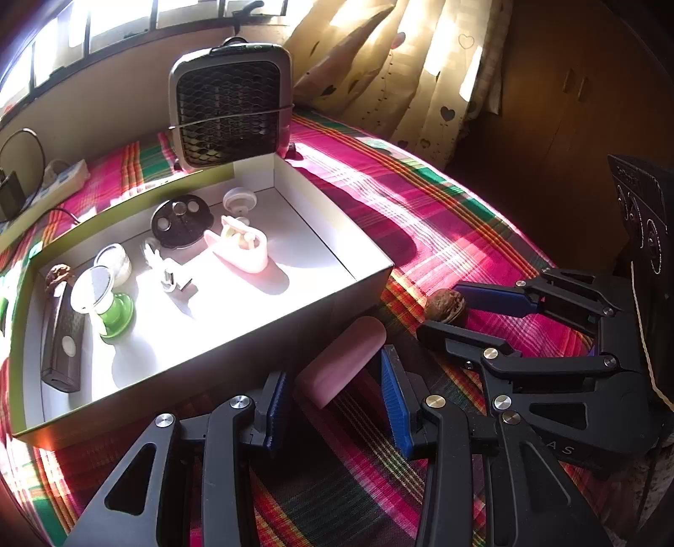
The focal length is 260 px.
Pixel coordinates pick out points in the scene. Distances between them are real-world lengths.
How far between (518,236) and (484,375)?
8.77 inches

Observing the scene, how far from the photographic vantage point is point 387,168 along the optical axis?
0.913ft

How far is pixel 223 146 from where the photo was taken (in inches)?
7.71

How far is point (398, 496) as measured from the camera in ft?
0.29

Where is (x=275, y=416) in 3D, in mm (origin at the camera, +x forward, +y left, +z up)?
(75, 20, -42)

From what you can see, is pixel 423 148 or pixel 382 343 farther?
pixel 423 148

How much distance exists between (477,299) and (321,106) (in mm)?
514

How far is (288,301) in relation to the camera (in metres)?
0.15

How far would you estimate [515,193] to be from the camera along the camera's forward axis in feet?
2.25

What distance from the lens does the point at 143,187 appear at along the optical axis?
0.20 meters

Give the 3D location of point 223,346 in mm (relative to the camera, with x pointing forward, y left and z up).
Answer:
(90, 43, -23)

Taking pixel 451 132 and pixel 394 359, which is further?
pixel 451 132

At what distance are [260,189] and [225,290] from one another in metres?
0.10

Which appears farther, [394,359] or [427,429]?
[394,359]

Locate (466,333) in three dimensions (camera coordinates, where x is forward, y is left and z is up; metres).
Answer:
(0.117, -0.065, -0.023)

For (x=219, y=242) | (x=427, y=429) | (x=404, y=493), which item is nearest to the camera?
(x=427, y=429)

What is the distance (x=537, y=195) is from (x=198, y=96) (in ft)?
3.02

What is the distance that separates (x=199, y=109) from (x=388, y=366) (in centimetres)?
24.0

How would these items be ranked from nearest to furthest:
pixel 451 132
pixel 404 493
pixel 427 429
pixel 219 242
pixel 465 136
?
1. pixel 427 429
2. pixel 404 493
3. pixel 219 242
4. pixel 451 132
5. pixel 465 136

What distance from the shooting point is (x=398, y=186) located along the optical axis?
25.3 centimetres

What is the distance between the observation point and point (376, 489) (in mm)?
92

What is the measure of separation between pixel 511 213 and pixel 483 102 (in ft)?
1.31

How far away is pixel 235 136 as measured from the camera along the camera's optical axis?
194 mm
